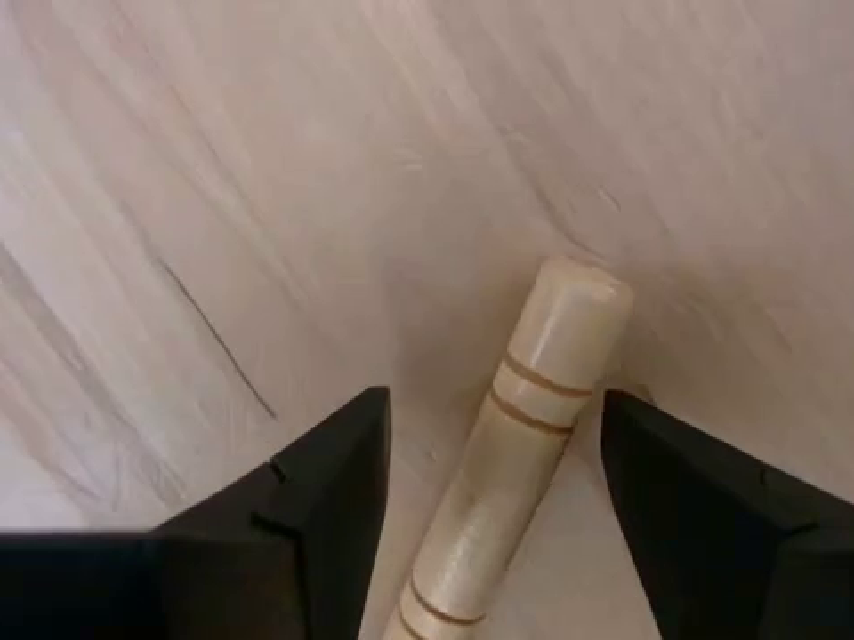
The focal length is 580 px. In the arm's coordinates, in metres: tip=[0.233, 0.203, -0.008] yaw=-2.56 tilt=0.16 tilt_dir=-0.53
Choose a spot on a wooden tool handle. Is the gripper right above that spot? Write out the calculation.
Wooden tool handle: pixel (579, 304)
Spot straight below the gripper: (505, 415)
Error right in the picture ≈ 0.012 m
Error up in the picture ≈ 0.023 m
Picture right, in the arm's axes = (cos(yaw), sin(yaw)) = (cos(-2.56), sin(-2.56)) = (-0.836, -0.549)
Picture up, in the arm's axes = (-sin(yaw), cos(yaw)) = (0.549, -0.836)
Move = error right × picture right + error up × picture up = 0.012 × (-0.836, -0.549) + 0.023 × (0.549, -0.836) = (0.003, -0.026) m
New position = tip + move = (0.233, 0.203) + (0.003, -0.026) = (0.236, 0.177) m
Length of the move = √(0.003² + (-0.026)²) = 0.026 m
Lined up (within 0.02 m)? 0.026 ≥ 0.02, so no
